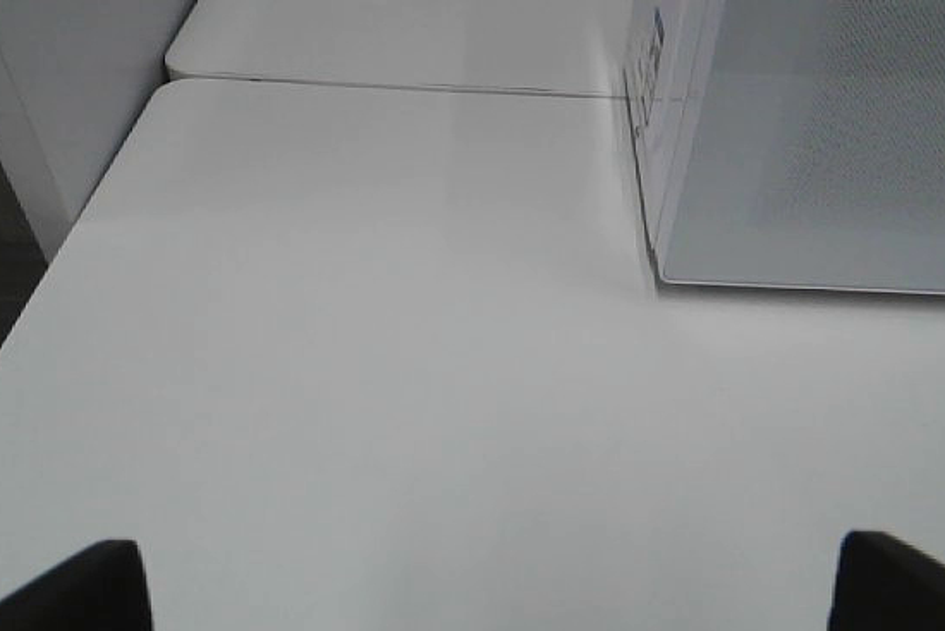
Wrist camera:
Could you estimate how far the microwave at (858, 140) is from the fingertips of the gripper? 0.410 m
